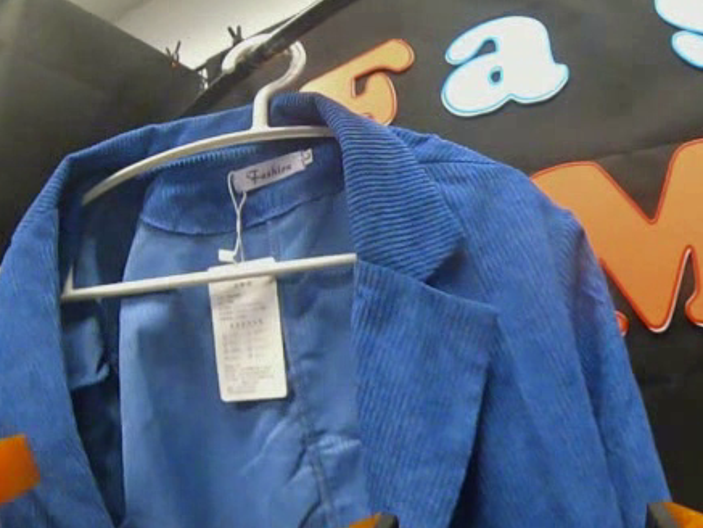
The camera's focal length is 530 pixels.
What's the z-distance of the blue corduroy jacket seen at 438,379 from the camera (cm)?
25.4
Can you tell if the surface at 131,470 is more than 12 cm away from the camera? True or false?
True.
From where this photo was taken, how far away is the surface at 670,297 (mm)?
643
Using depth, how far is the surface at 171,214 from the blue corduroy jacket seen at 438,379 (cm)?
21.4
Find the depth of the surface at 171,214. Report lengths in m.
0.335
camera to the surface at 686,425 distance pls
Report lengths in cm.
60.4
